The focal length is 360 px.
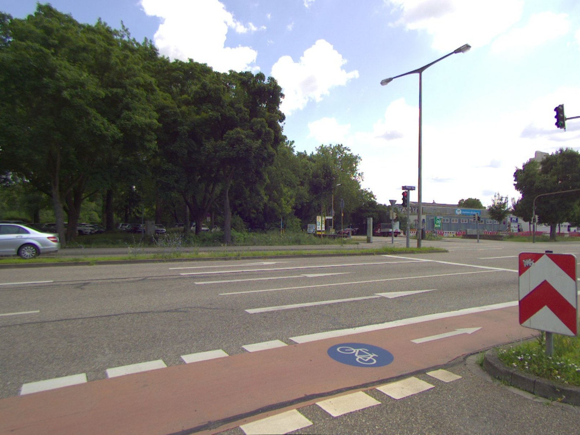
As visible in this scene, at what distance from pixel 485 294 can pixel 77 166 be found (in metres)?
21.4

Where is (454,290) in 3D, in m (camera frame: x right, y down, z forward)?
(3.64, 1.54, 7.88)

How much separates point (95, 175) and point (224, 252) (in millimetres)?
12046

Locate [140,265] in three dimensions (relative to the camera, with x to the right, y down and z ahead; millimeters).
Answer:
(-4607, 1432, 10972)

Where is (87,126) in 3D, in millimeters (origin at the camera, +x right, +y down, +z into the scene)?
(-10334, -4468, 18233)

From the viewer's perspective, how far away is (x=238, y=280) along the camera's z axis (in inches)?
337

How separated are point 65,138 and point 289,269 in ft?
51.5

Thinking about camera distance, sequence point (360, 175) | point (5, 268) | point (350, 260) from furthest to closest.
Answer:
point (360, 175) → point (350, 260) → point (5, 268)

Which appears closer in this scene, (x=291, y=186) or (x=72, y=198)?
(x=72, y=198)

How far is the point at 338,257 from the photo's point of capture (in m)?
14.4

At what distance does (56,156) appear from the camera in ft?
63.3

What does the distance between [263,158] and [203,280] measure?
51.9ft

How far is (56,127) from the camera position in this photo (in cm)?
1840

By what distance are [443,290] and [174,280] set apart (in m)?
6.12

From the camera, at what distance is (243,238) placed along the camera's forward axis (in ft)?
94.7

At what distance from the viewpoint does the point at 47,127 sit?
17.9 m

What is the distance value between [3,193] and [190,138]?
4107 centimetres

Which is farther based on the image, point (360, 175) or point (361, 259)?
point (360, 175)

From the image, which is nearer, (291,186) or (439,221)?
(291,186)

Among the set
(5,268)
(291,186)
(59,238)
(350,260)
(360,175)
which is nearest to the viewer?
(5,268)

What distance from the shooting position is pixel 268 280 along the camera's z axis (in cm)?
865

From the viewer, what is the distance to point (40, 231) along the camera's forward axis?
14.7m

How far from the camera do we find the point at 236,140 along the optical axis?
2188 centimetres
